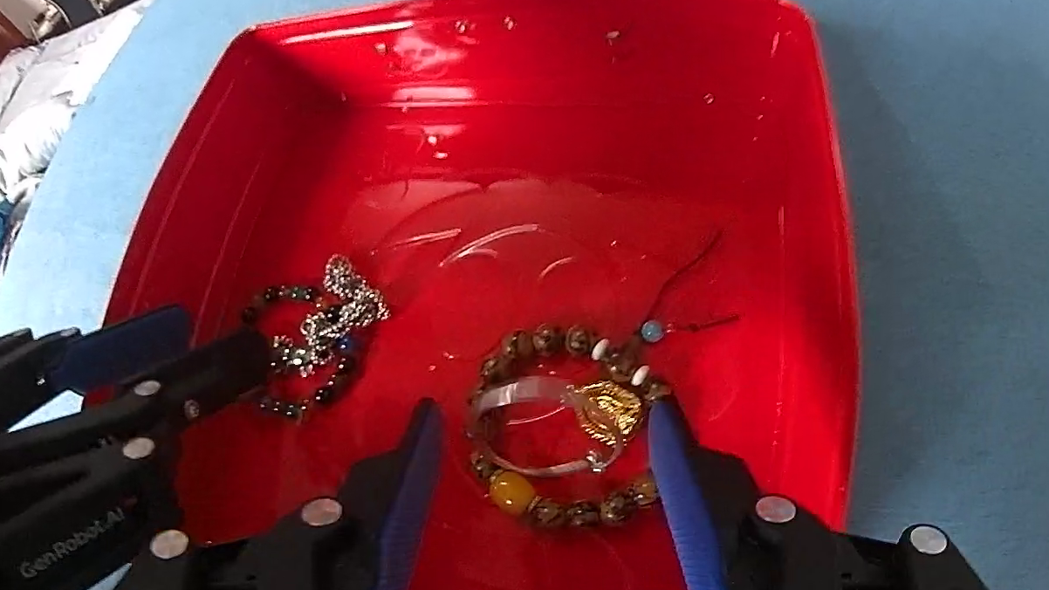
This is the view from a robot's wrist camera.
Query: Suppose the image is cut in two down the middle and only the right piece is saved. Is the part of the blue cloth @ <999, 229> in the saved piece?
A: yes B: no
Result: A: yes
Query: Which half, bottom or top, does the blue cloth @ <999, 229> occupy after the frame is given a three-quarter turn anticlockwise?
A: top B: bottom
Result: B: bottom
